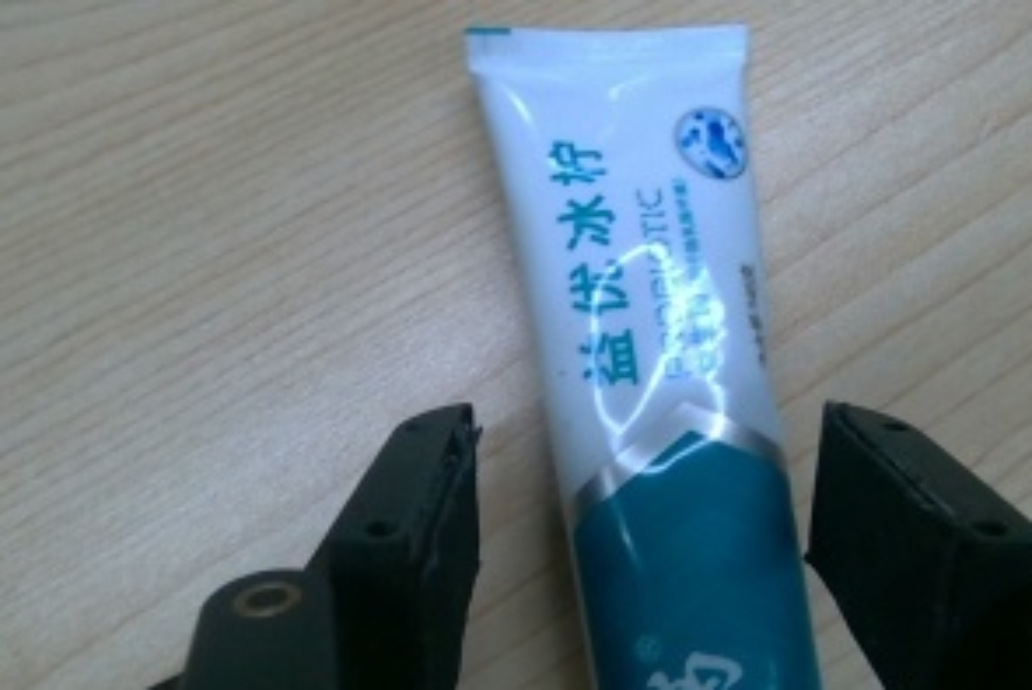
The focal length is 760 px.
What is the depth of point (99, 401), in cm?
12.3
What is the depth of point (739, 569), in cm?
10.4
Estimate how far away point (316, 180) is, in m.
0.126
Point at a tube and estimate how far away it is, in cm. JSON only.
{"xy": [666, 436], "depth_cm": 10.7}
